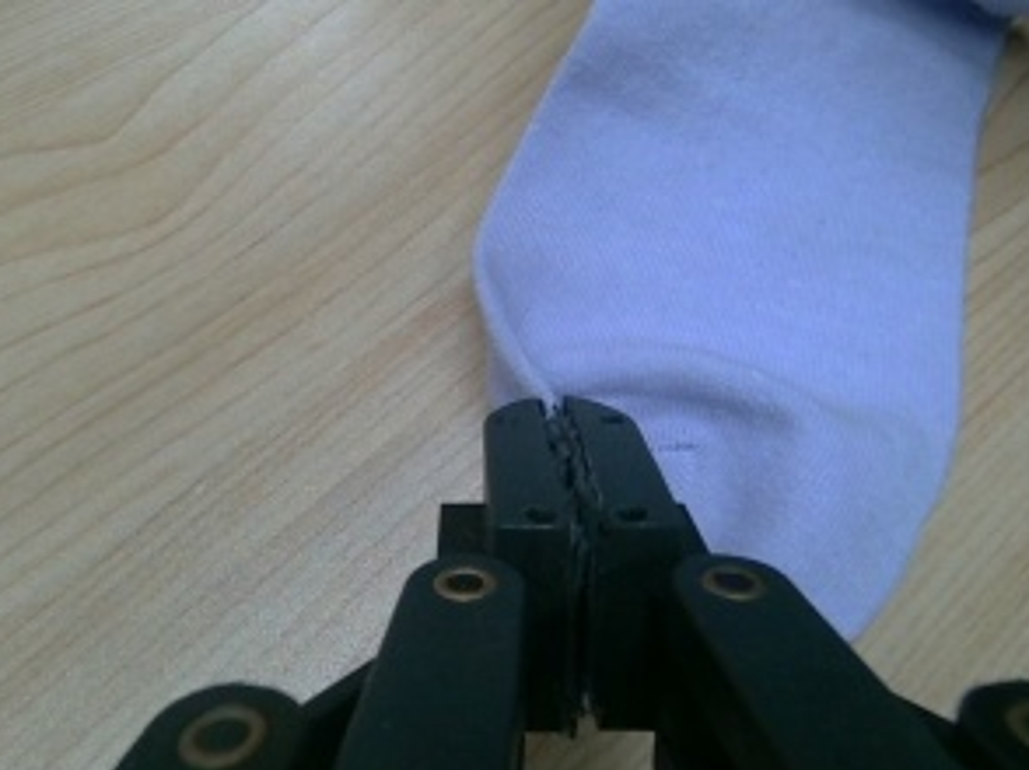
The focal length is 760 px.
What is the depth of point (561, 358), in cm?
11.0
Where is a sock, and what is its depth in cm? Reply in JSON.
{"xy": [722, 267], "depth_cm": 12.0}
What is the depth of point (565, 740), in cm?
10.1
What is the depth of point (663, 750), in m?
0.076
